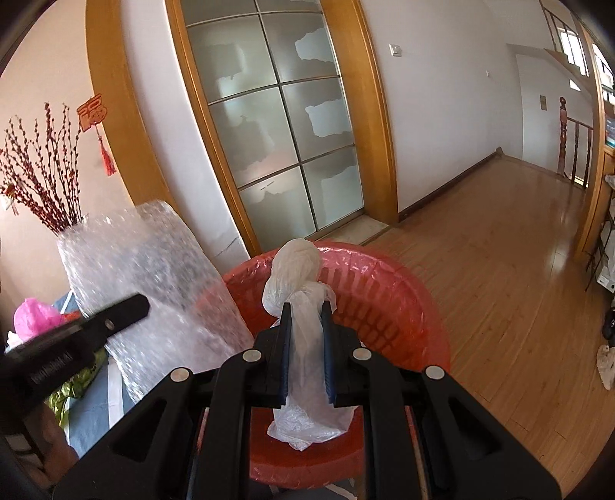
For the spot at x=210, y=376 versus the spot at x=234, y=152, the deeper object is the spot at x=234, y=152.
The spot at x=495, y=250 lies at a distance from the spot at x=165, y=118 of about one hundred eighty-eight centimetres.
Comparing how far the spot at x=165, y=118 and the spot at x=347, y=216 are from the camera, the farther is the spot at x=347, y=216.
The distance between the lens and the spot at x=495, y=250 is one hundred seventeen centimetres.
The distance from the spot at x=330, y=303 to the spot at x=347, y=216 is one hundred sixty-eight centimetres.
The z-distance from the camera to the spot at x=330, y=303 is twelve centimetres.
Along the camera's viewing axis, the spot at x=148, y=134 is sixty-eight centimetres out.
